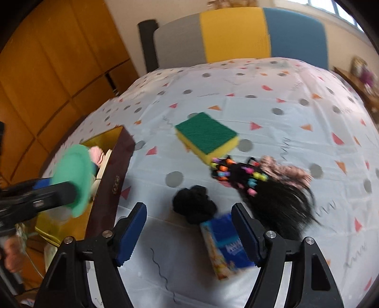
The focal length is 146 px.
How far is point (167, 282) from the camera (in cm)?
13.8
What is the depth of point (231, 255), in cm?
12.6
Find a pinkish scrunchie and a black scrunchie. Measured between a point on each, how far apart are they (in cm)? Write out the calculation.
Pinkish scrunchie: pixel (286, 170), depth ≈ 17.7 cm
Black scrunchie: pixel (194, 206), depth ≈ 16.9 cm
Difference in the image plane ≈ 14.1 cm
Depth difference = 17.7 - 16.9 = 0.8 cm
Total distance = √(difference in the image plane² + depth difference²) = √(14.1² + 0.8²) = 14.1 cm
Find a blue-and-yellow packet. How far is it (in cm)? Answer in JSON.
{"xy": [227, 246], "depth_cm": 13.3}
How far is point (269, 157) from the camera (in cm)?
19.0
